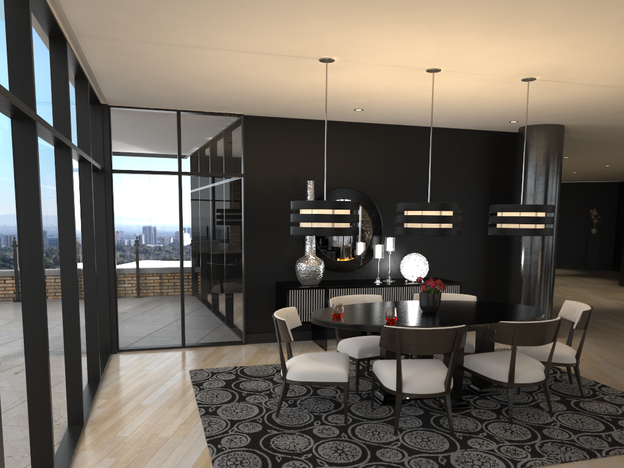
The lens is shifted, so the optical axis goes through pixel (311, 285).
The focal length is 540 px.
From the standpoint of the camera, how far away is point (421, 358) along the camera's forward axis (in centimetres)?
482

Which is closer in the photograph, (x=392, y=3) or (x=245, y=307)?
(x=392, y=3)

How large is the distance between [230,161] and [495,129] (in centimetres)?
354

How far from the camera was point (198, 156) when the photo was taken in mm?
6192

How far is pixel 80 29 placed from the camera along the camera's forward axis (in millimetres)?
3454

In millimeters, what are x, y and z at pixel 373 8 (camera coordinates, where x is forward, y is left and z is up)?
(3057, -351, 1576)

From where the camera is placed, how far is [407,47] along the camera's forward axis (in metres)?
3.76

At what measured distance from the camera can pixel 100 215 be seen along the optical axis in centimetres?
584

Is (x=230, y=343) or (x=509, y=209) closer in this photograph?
(x=509, y=209)

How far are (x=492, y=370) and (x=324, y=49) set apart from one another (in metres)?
2.70

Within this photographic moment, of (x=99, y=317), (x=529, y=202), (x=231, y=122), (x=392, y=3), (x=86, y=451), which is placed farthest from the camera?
(x=529, y=202)

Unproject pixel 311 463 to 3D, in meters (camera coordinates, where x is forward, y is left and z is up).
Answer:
(3.38, 0.01, -1.12)

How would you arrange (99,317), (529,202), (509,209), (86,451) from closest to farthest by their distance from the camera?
(86,451)
(509,209)
(99,317)
(529,202)

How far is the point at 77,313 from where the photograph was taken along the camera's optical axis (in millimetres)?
3835

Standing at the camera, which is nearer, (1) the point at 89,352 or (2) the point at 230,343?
(1) the point at 89,352

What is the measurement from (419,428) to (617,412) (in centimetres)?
172

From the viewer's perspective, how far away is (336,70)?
14.3 ft

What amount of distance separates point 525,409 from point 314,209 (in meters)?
2.37

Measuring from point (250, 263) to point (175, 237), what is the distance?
3.07 feet

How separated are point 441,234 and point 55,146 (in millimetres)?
2807

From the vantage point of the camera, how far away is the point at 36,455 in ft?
8.93

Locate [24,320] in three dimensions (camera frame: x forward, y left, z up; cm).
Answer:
(256, 137, -17)

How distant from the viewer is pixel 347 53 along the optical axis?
3915mm
